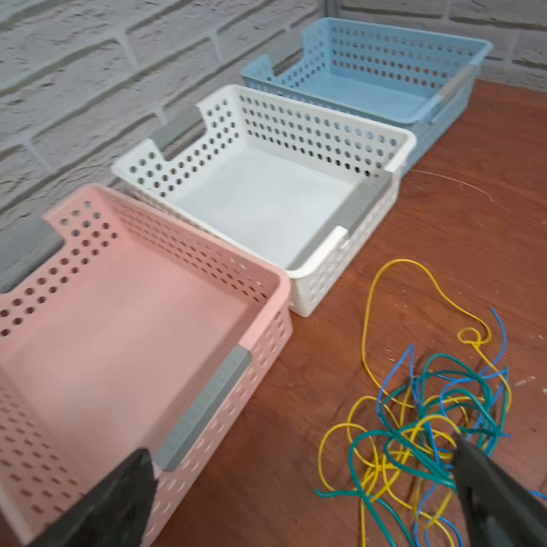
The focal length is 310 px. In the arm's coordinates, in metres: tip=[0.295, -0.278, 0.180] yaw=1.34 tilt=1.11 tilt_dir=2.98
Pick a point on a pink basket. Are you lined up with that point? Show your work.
Pink basket: at (282, 284)
Spot straight below the gripper: (338, 495)
Gap right in the image ~ -0.030 m
Gap up in the image ~ 0.123 m
Image right, in the arm's axes = (cos(yaw), sin(yaw)) = (cos(1.34), sin(1.34)) = (0.229, 0.973)
Image up, in the arm's axes = (-sin(yaw), cos(yaw)) = (-0.973, 0.229)
Move = gap right * image right + gap up * image up = -0.030 * (0.229, 0.973) + 0.123 * (-0.973, 0.229) = (-0.127, -0.001) m
Goal = tip + move = (0.295, -0.278) + (-0.127, -0.001) = (0.168, -0.279) m
Distance to move = sqrt((-0.127)**2 + (-0.001)**2) = 0.127 m
Lined up (within 0.02 m)? 0.127 >= 0.02, so no
